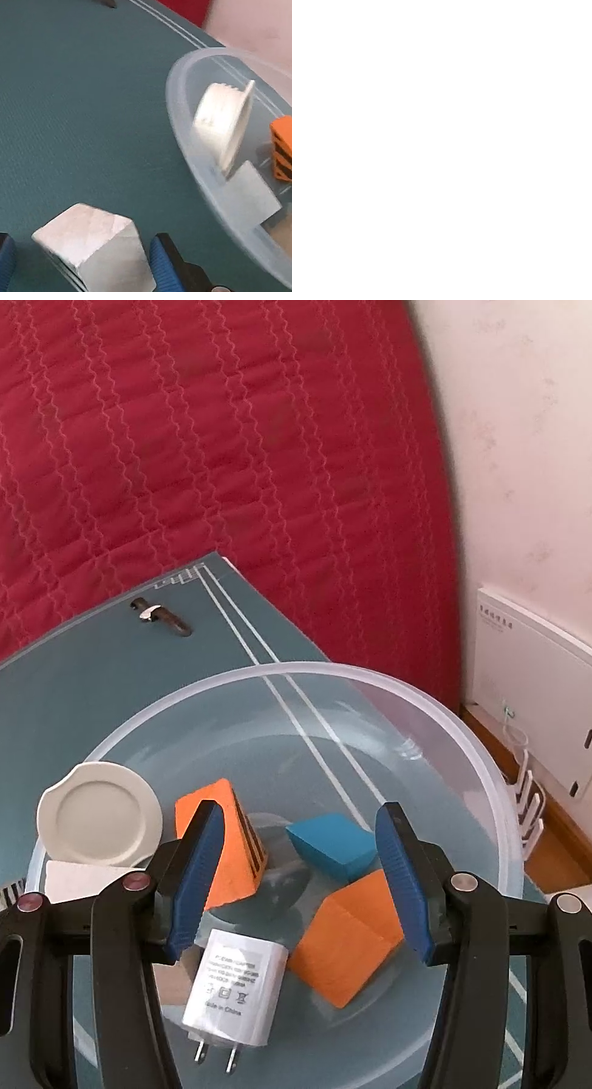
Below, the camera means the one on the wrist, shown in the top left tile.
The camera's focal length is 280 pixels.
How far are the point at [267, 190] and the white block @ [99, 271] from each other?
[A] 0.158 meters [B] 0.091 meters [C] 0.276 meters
B
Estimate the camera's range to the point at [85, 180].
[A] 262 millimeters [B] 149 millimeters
B
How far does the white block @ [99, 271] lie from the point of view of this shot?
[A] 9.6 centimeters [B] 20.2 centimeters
A
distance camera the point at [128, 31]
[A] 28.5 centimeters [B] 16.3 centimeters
A
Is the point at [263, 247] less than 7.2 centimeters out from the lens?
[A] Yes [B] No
B
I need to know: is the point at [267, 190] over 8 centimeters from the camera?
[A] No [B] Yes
B
